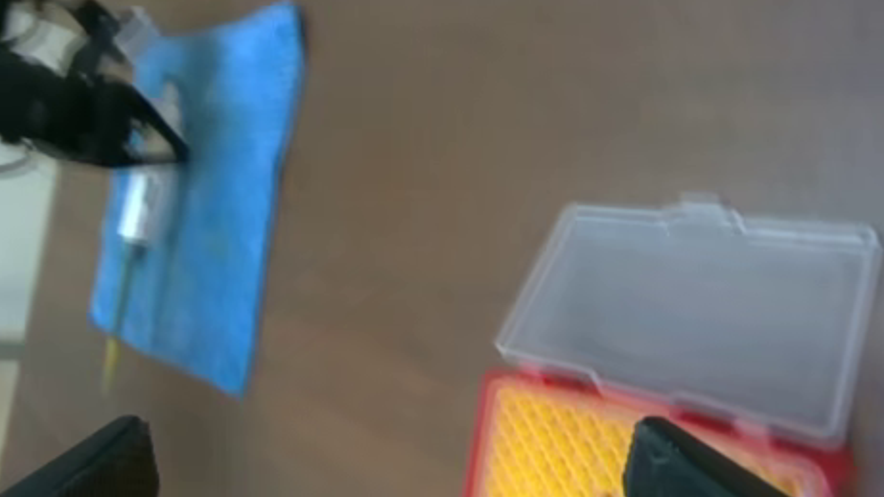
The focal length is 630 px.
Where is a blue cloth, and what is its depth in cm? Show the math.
Position in the image: (232, 66)
Endpoints: (168, 361), (226, 26)
Span in the image = √((226 - 168)² + (361 - 26)²) = 340 px
Real span ≈ 30.4 cm
Distance from the camera = focal length · real span / span in the image = 630 · 30.4 / 340 = 56.3 cm
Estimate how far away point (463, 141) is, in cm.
36.7
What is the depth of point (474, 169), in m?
0.358
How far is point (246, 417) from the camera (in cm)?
47.3
